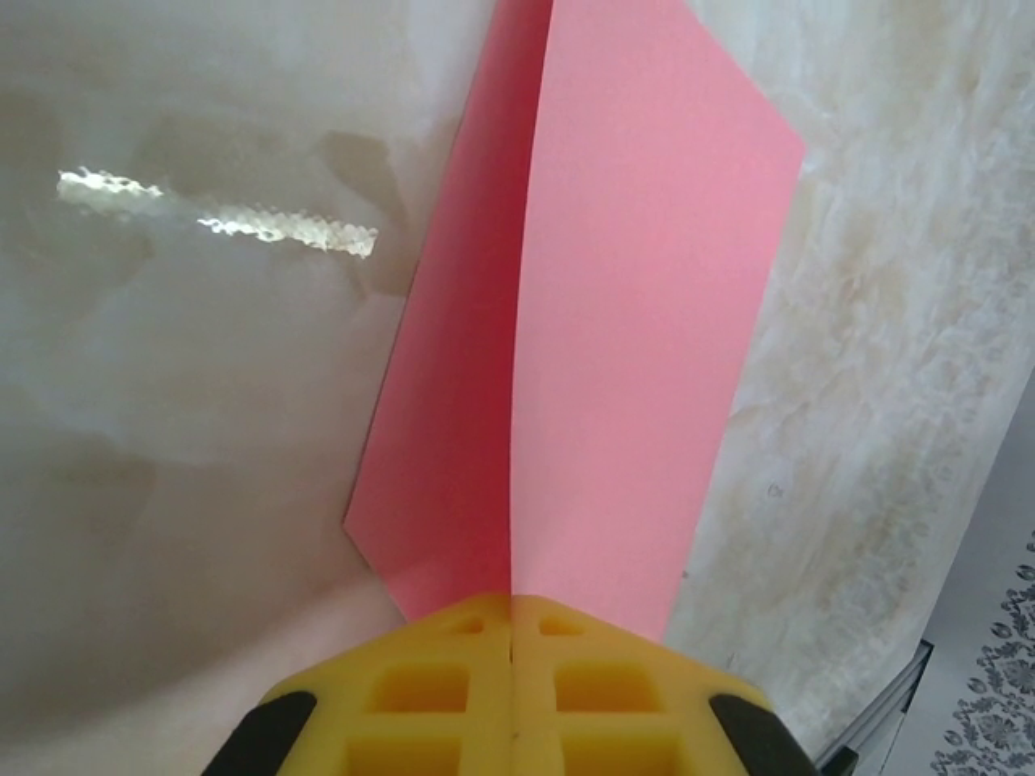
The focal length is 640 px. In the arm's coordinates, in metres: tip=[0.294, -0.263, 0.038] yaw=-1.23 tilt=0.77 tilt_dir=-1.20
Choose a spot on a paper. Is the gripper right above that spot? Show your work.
Paper: at (544, 445)
Where the gripper would land: (482, 602)
Offset right in the image: about 0.026 m
Offset up in the image: about 0.012 m
Image right, in the arm's axes = (cos(yaw), sin(yaw)) = (cos(-1.23), sin(-1.23)) = (0.334, -0.942)
Image up, in the arm's axes = (-sin(yaw), cos(yaw)) = (0.942, 0.334)
Move = offset right * image right + offset up * image up = 0.026 * (0.334, -0.942) + 0.012 * (0.942, 0.334) = (0.020, -0.020) m
New position = tip + move = (0.294, -0.263) + (0.020, -0.020) = (0.314, -0.283) m
Length of the move = sqrt(0.020^2 + (-0.020)^2) = 0.028 m
Lined up (within 0.02 m)? 0.028 >= 0.02, so no
